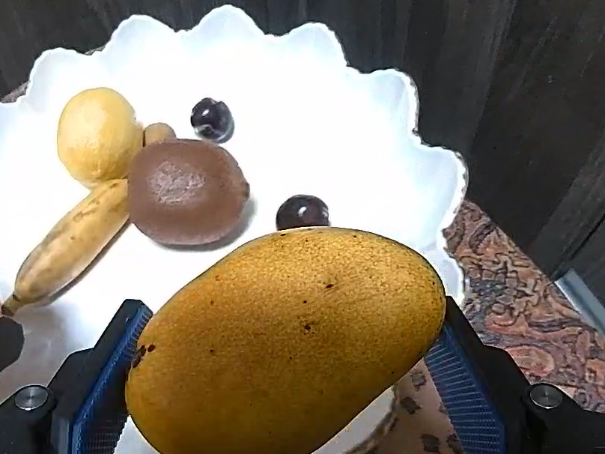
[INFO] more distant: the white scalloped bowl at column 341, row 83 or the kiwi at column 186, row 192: The white scalloped bowl.
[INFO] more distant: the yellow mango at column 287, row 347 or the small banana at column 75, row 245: The small banana.
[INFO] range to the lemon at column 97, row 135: 24.6 cm.
